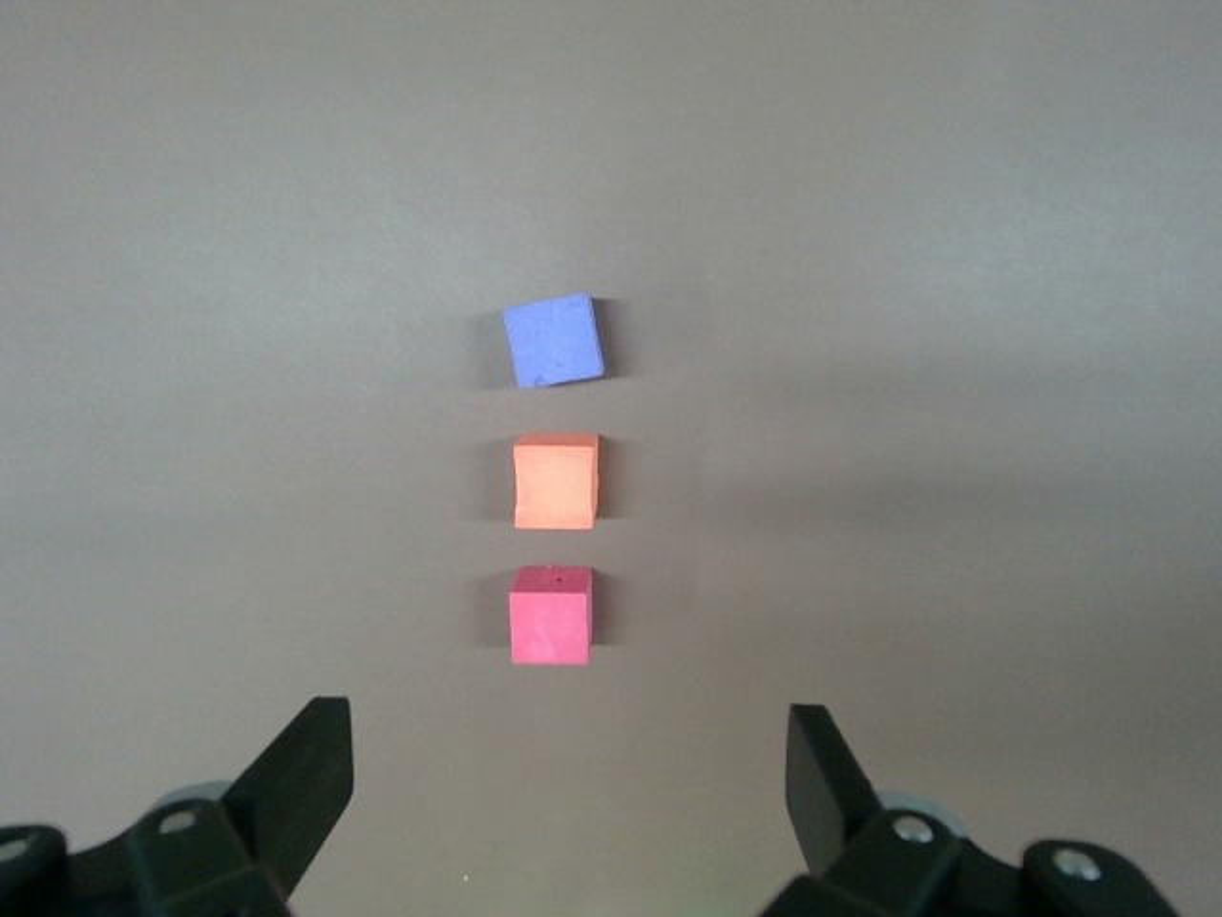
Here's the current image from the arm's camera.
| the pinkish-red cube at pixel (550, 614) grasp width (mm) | 65 |
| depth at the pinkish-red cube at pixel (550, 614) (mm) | 573 |
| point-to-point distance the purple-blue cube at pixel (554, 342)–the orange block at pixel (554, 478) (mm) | 99 |
